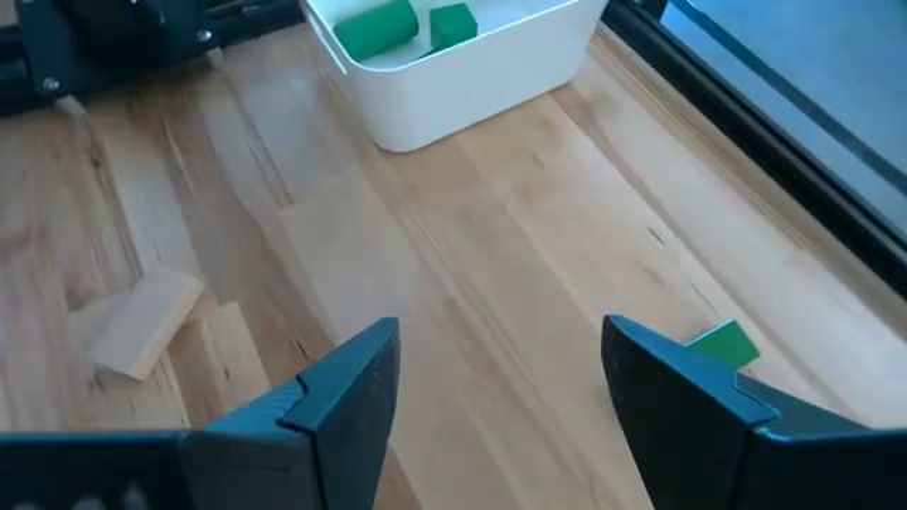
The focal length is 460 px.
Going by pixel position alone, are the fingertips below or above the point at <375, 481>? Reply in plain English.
The fingertips appear above the point at <375, 481> in the image.
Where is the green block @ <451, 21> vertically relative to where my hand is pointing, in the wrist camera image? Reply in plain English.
On the wrist cam picture, the green block @ <451, 21> is away from where the fingers aim, vertically, by 100 mm up.
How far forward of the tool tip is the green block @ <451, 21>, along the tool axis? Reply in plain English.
To be level with the green block @ <451, 21>, the gripper must still advance 294 mm.
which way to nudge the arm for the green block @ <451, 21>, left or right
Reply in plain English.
From the hand's current position, the green block @ <451, 21> is to the left.
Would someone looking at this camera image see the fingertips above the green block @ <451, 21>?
No.
